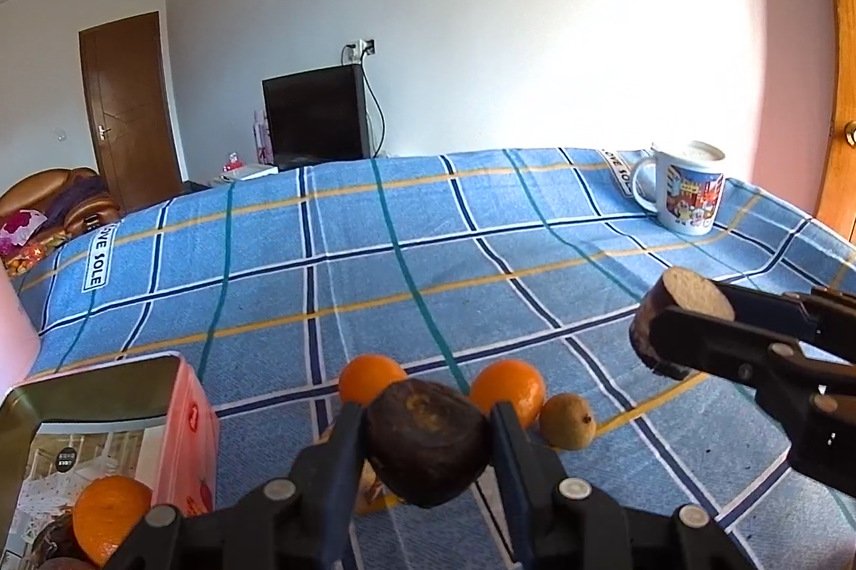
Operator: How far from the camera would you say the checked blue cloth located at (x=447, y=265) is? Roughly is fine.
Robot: 34 cm.
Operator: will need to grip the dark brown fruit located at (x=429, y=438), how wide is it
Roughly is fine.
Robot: 4 cm.
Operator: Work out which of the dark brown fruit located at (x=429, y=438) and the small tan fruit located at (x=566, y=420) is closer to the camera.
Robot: The dark brown fruit.
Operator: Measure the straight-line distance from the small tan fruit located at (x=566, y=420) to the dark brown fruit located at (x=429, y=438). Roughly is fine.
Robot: 9 cm.
